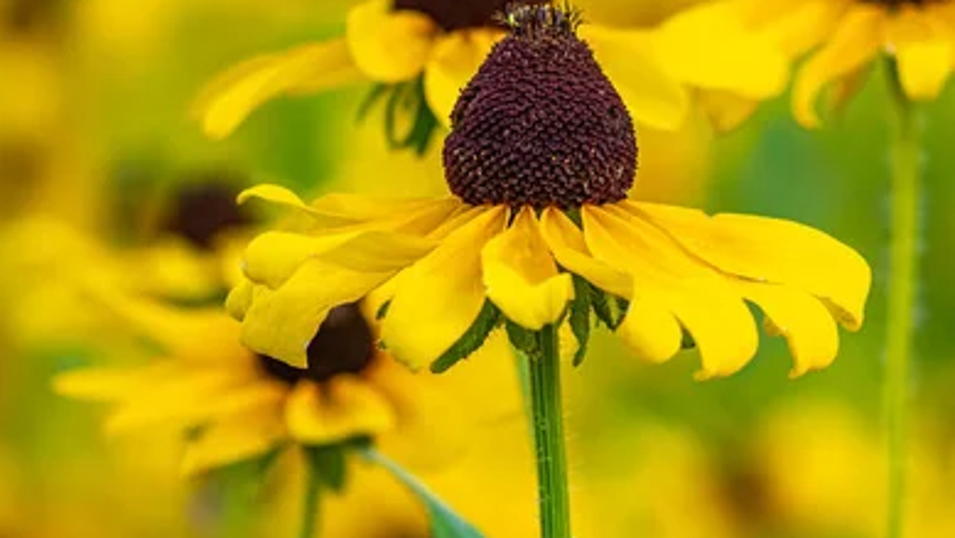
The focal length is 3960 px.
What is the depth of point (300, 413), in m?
0.457
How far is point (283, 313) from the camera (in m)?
0.357
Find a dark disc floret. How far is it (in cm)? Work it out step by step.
Pixel: (541, 121)
Edges: (541, 6), (541, 207)
Size in the image = 207 - 6 = 201 px
True size ~ 1.9 cm
Depth = focal length * true size / size in the image = 3960 * 1.9 / 201 = 37.4 cm
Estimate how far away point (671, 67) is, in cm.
43.4
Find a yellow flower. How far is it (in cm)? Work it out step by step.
Pixel: (546, 239)
Edges: (256, 239), (865, 264)
Size in the image = sqrt((865 - 256)**2 + (264 - 239)**2) = 610 px
True size ~ 5.7 cm
Depth = focal length * true size / size in the image = 3960 * 5.7 / 610 = 37.0 cm
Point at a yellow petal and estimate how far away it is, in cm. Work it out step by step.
Pixel: (769, 254)
Edges: (622, 205), (870, 286)
Size in the image = sqrt((870 - 622)**2 + (286 - 205)**2) = 261 px
True size ~ 2.5 cm
Depth = focal length * true size / size in the image = 3960 * 2.5 / 261 = 37.9 cm
